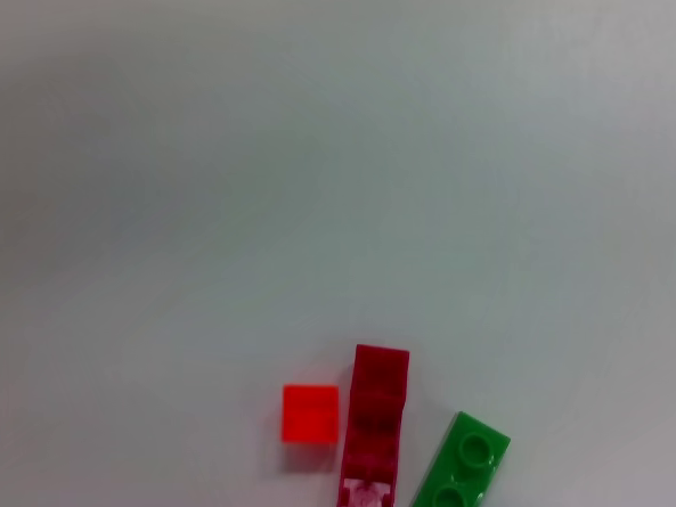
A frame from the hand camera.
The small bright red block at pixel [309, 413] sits 7.7 in from the camera.
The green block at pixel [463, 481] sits 7.5 in from the camera.
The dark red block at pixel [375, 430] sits 7.7 in from the camera.
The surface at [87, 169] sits 8.8 in from the camera.
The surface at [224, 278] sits 8.4 in from the camera.
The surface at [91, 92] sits 9.1 in from the camera.
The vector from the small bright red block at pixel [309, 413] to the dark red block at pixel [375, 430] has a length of 0.8 in.
